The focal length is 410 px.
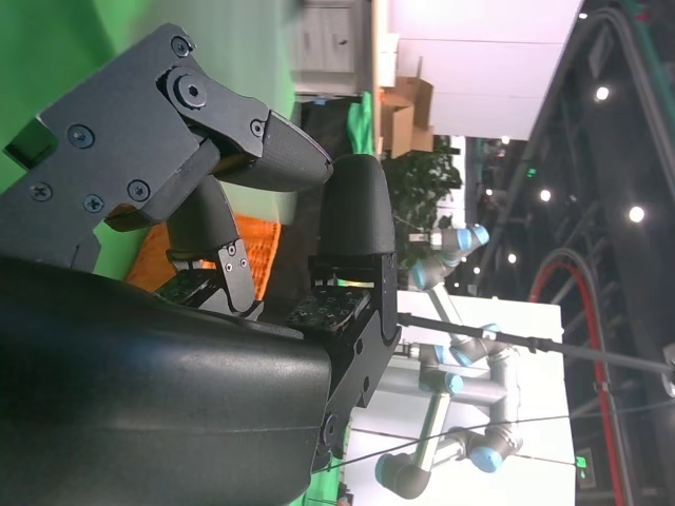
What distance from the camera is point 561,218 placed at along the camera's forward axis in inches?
186.83

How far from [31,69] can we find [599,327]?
4.440 meters

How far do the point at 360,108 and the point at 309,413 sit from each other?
1.486m

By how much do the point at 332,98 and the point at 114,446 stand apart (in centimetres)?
155.3

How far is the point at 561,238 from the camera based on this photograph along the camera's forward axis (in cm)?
472.6

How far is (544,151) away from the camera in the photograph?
202.83 inches

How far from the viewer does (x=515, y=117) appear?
9.646ft

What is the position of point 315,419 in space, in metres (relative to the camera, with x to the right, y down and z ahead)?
(-0.006, 0.039, 0.096)

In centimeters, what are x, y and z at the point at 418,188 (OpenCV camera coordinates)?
(89.9, -76.4, 486.9)

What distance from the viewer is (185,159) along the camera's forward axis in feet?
0.321

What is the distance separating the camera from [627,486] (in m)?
3.115

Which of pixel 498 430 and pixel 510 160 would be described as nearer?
pixel 498 430

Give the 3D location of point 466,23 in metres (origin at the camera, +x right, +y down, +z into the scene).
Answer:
(0.765, -1.411, 2.496)

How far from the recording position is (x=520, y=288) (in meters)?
5.551

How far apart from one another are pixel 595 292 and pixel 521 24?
2.661 metres

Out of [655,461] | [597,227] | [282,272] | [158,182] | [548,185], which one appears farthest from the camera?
[548,185]

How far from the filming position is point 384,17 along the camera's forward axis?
7.418 ft

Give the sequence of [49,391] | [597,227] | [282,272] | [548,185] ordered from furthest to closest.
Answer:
1. [548,185]
2. [597,227]
3. [282,272]
4. [49,391]

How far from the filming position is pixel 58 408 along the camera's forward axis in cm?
6.0

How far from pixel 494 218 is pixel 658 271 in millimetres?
2548

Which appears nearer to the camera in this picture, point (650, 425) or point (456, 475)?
point (456, 475)

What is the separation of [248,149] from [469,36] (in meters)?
2.902
